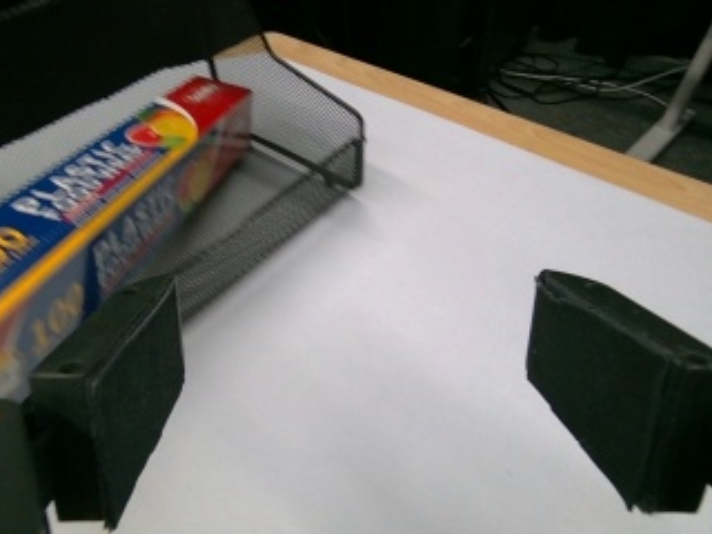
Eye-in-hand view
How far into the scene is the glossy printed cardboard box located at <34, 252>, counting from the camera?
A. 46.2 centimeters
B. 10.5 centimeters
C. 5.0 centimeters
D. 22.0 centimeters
D
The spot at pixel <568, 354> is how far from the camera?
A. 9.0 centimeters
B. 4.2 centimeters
A
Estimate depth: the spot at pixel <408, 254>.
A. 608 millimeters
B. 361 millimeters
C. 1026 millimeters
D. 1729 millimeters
B
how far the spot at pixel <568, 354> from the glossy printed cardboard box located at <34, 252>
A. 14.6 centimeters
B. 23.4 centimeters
B
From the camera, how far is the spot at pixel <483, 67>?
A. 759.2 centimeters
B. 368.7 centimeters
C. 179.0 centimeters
C
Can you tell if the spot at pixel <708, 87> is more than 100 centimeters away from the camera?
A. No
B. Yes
B
